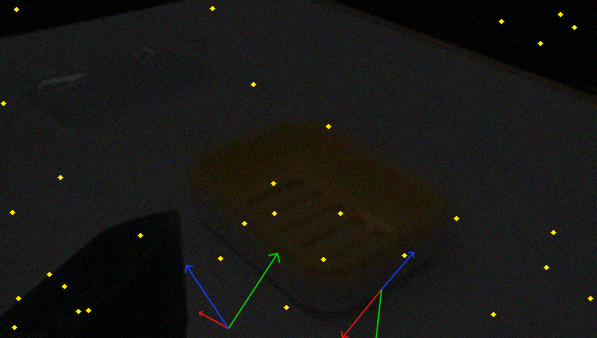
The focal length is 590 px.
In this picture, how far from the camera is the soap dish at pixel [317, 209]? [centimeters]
33.7cm.
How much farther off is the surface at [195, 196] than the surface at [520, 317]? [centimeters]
5.1cm.
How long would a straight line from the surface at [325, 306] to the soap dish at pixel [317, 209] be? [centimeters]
7.9cm.
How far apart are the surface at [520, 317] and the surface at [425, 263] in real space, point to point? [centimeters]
5.8cm.
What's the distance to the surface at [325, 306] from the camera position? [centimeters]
26.9cm.
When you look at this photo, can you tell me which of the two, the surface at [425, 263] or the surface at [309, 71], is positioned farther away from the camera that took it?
The surface at [309, 71].
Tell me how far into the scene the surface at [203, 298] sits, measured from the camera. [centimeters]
29.3cm.
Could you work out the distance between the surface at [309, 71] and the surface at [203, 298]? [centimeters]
29.1cm.
